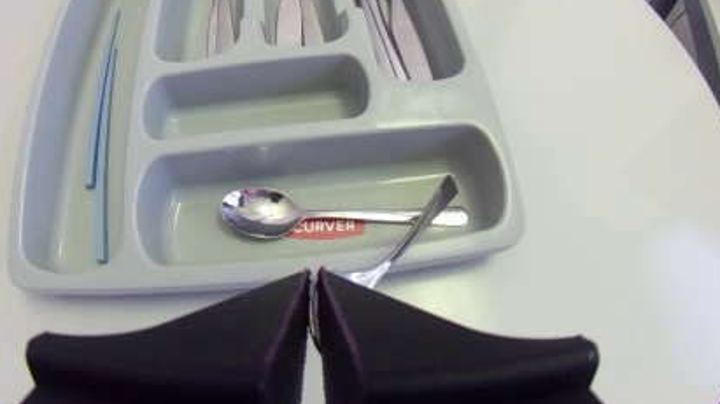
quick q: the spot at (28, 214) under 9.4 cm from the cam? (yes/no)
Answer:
No
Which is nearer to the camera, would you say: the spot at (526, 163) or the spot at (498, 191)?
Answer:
The spot at (498, 191)
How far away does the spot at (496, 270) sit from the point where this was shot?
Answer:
22 cm
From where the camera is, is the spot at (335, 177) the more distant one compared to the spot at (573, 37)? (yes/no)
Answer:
No
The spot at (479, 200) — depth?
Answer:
22 cm
